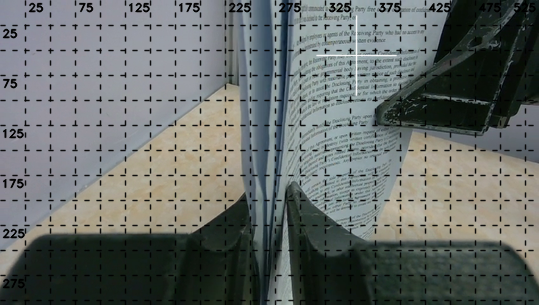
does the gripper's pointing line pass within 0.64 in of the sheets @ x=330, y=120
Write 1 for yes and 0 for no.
0
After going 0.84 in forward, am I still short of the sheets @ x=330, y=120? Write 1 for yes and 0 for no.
1
